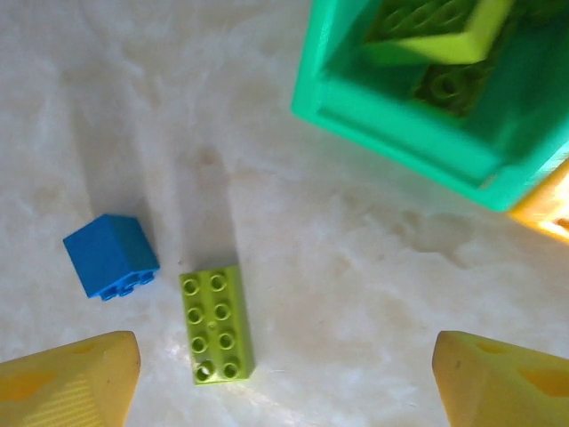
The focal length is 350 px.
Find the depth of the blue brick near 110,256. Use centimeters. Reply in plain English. Its depth is about 20 centimeters.
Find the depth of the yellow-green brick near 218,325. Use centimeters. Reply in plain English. Its depth is about 20 centimeters.
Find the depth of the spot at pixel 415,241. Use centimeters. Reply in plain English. Its depth is about 20 centimeters.
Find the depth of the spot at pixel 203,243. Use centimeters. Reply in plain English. Its depth is about 22 centimeters.
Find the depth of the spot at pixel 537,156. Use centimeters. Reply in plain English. Its depth is about 14 centimeters.
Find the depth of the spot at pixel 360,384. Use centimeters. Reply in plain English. Its depth is about 20 centimeters.
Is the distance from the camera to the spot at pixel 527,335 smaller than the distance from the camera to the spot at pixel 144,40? Yes.
